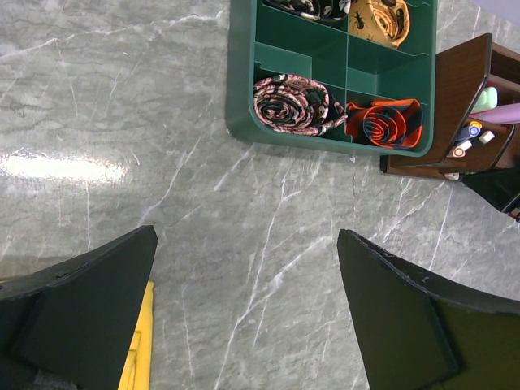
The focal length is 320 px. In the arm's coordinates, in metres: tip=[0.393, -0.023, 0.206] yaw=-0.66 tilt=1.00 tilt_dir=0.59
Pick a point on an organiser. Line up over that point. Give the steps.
Organiser: pixel (273, 42)
Spot straight below the gripper: (169, 221)
Offset right in the picture ~ 0.106 m
Offset up in the picture ~ 0.205 m
Picture right, in the arm's axes = (cos(yaw), sin(yaw)) = (cos(-0.66), sin(-0.66)) = (0.790, -0.613)
Picture up, in the arm's axes = (-sin(yaw), cos(yaw)) = (0.613, 0.790)
Move = offset right * picture right + offset up * picture up = 0.106 * (0.790, -0.613) + 0.205 * (0.613, 0.790) = (0.209, 0.097) m
Target = tip + move = (0.393, -0.023) + (0.209, 0.097) = (0.602, 0.074) m
Distance to move = sqrt(0.209**2 + 0.097**2) = 0.230 m
Already lined up (within 0.02 m)? 0.230 >= 0.02, so no
